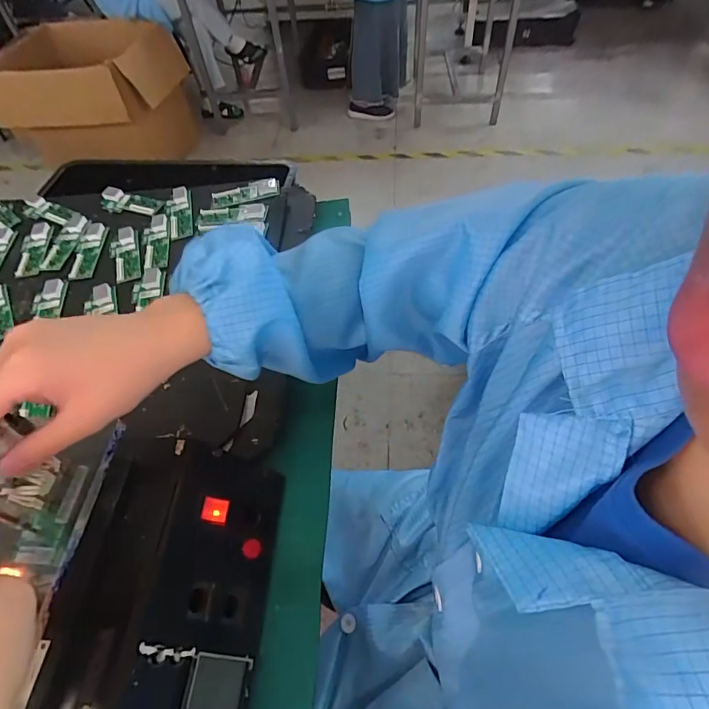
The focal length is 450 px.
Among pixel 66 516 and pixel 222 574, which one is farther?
pixel 222 574

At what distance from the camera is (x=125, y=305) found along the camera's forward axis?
0.551 metres

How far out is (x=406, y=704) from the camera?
0.450 metres

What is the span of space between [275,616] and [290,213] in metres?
0.480

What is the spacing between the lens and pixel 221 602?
1.109 feet

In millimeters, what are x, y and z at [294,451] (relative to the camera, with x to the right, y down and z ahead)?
(-59, 94, 442)

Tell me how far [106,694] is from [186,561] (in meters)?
0.087

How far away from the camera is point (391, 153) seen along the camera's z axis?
6.931 ft

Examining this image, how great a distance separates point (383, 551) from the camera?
55.5 centimetres

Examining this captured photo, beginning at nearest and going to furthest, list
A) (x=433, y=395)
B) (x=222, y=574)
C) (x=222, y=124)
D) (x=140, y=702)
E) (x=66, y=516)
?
(x=140, y=702)
(x=66, y=516)
(x=222, y=574)
(x=433, y=395)
(x=222, y=124)

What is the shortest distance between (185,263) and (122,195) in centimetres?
44.8

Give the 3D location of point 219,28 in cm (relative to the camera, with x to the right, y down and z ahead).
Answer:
(-65.3, -157.7, 219.4)

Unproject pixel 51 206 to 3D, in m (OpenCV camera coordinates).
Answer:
(-0.456, -0.222, 0.682)

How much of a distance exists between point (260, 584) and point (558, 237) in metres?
0.336

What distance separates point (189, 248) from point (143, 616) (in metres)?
0.251

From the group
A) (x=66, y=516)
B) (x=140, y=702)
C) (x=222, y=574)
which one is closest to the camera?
(x=140, y=702)

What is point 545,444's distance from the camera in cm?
22.3

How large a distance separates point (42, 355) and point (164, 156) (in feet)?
7.589

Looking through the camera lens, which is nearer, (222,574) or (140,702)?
(140,702)

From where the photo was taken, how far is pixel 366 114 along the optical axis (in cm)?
233.7

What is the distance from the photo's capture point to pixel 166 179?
3.744 feet

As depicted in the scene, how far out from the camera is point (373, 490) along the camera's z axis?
61.2 cm

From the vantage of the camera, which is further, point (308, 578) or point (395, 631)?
point (395, 631)
